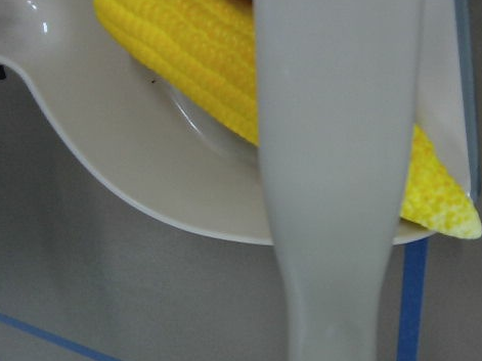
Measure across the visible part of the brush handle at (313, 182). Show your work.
True span ≈ 3.1 cm
Edges: (263, 182), (403, 182)
Span in pixels = 403 - 263 = 140 px
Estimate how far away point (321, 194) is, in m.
0.10
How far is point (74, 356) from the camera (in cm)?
38.7
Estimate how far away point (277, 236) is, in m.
0.11
